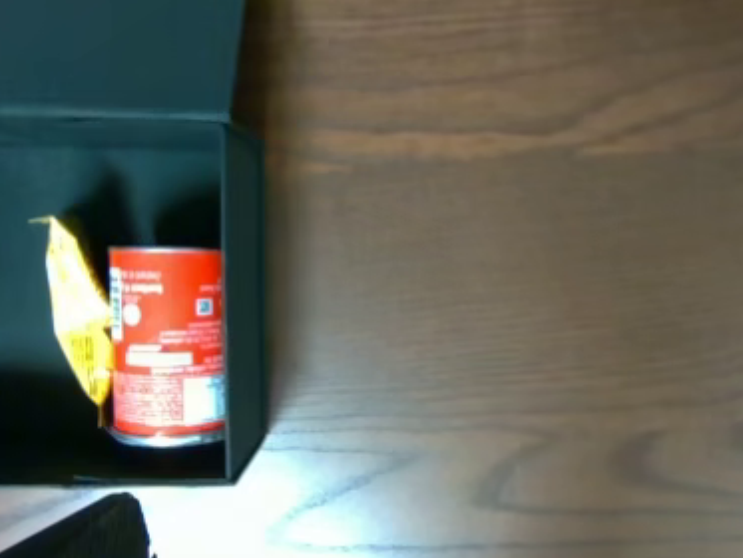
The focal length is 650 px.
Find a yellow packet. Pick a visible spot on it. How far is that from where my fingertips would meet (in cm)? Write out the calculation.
Where the fingertips would meet: pixel (449, 541), depth ≈ 9.5 cm
Yellow packet: pixel (82, 307), depth ≈ 34.4 cm
Forward = object depth - fingertip depth = 34.4 - 9.5 = 24.9 cm
Right of the fingertips ≈ -19.7 cm
Down from the fingertips ≈ -3.3 cm
Straight-line distance = sqrt(forward^2 + right^2 + down^2) = sqrt(24.9^2 + (-19.7)^2 + (-3.3)^2) = 31.9 cm
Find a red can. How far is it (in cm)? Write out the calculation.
Pixel: (166, 279)
Edges: (166, 249), (169, 444)
Span in pixels = sqrt((169 - 166)^2 + (444 - 249)^2) = 195 px
Physical span ≈ 9.9 cm
Distance = focal length * physical span / span in pixels = 650 * 9.9 / 195 = 33.0 cm
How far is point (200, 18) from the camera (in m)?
0.320
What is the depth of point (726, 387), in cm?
42.5
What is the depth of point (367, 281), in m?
0.400
